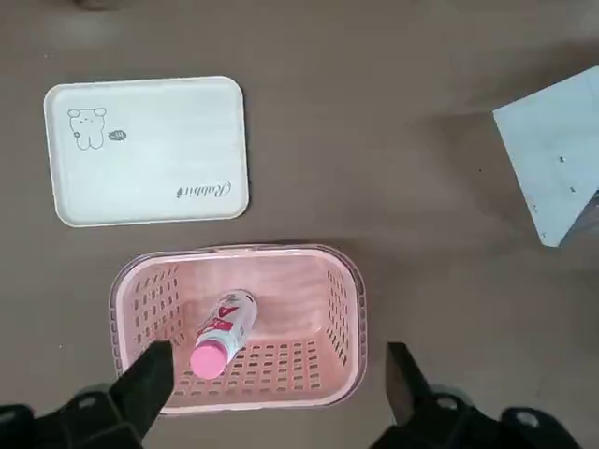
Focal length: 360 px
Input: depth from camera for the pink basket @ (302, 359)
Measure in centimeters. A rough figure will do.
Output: 53
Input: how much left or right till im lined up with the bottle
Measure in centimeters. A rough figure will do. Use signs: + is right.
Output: -9
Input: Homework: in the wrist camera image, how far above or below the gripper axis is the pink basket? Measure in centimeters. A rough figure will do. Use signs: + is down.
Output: +19
